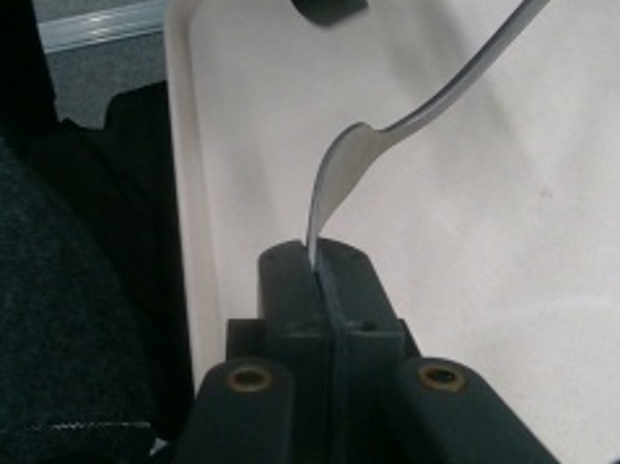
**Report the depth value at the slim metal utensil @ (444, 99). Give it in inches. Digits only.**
9.2

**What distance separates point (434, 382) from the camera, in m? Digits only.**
0.073

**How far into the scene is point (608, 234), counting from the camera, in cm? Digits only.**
20.7

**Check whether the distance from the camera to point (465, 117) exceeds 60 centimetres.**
Nope

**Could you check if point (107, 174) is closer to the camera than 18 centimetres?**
Nope

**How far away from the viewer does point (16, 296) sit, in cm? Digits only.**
20.6

